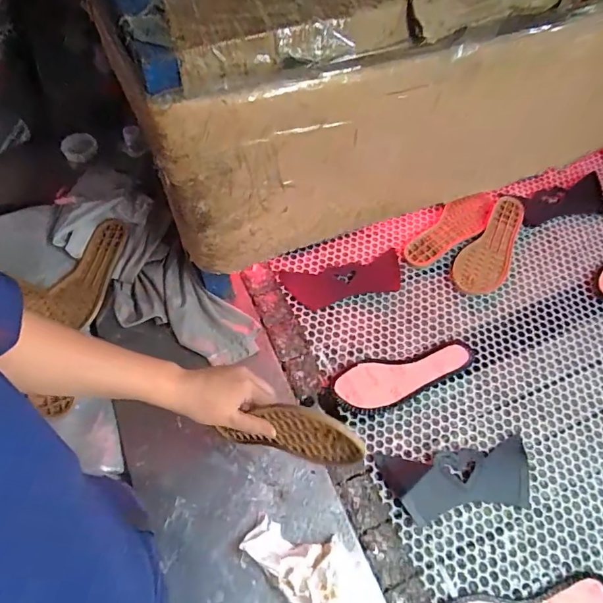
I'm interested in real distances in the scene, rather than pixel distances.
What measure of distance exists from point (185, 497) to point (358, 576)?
0.755 ft

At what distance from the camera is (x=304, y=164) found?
1.680 feet

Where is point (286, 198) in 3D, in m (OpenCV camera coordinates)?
(-0.019, -0.130, 0.545)

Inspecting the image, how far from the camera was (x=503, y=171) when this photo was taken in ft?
2.125

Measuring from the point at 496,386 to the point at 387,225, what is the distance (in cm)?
34.4

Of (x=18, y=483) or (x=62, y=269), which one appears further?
(x=62, y=269)

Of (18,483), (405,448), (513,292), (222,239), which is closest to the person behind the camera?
(18,483)

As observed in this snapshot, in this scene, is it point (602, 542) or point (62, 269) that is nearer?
point (602, 542)

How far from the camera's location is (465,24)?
437 mm

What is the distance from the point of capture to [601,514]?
0.580 m

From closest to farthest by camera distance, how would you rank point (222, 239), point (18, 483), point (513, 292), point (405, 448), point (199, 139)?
point (18, 483)
point (199, 139)
point (222, 239)
point (405, 448)
point (513, 292)

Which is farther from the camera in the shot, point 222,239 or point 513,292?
point 513,292

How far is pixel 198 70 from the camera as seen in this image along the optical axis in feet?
1.272

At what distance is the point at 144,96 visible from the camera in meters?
0.405

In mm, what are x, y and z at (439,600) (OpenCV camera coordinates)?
(166, 360, 522)

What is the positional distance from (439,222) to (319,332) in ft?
1.079

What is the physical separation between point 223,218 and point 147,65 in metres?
0.194

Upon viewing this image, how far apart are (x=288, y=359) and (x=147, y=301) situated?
24.0 centimetres

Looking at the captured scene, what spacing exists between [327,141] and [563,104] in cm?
32.1

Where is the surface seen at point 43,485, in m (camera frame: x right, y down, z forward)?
(-0.143, 0.102, 0.240)

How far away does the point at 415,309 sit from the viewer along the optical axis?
2.423ft

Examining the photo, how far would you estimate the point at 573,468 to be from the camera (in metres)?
0.610

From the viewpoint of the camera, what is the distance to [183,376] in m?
0.473
